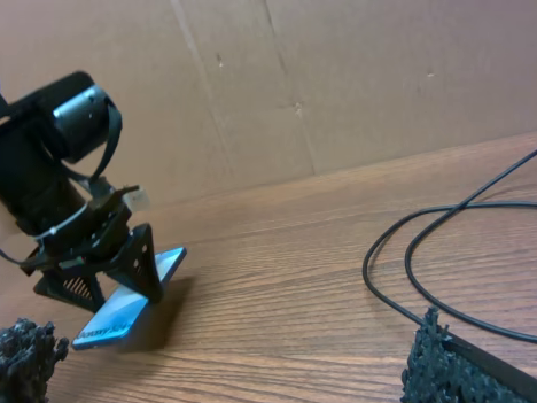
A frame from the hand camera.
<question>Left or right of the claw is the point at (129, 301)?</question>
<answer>My answer: left.</answer>
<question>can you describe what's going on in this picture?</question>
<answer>a black robot arm on the left has its gripper around a flat, light blue object just above a wood-grain table. a thin black cable loops across the right side, and dark, rough-textured gripper fingers poke in at the bottom corners. behind the table is a plain tan surface with a few marks on it.</answer>
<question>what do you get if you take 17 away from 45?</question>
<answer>45 minus 17 is 28.</answer>
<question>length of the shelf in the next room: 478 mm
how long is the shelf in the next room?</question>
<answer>478 mm</answer>
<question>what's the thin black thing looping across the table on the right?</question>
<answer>a cable</answer>
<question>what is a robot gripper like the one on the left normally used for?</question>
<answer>it's used for grabbing, holding and moving objects.</answer>
